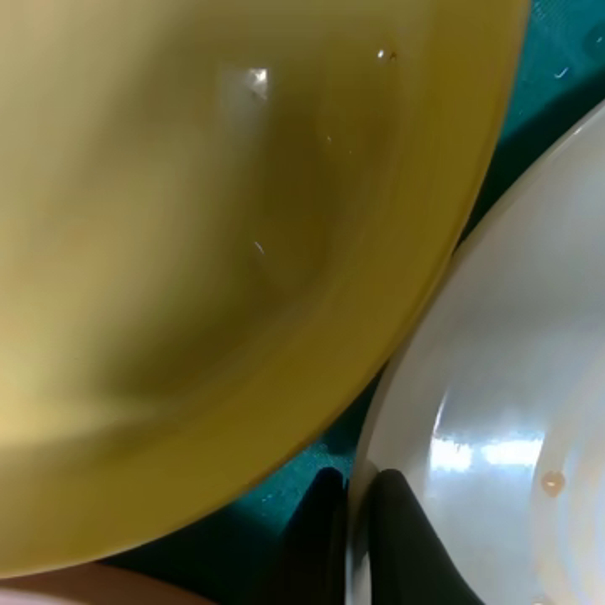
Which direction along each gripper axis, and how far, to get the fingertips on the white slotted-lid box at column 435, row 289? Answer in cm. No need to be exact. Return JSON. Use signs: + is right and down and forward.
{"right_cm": null, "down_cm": null, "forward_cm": null}

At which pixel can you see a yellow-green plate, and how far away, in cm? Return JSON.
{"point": [121, 252], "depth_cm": 9}

